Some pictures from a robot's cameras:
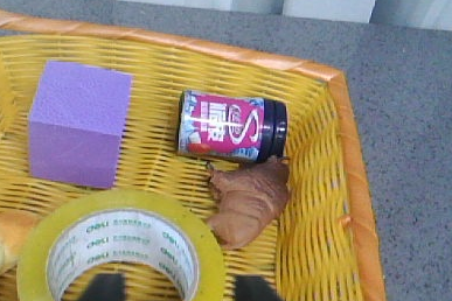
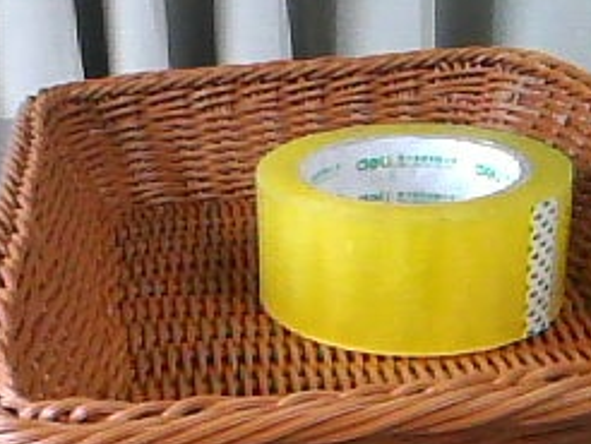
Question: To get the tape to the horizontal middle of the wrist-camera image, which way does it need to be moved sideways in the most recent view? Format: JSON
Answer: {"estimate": "left"}

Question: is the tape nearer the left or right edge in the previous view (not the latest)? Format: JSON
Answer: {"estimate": "left"}

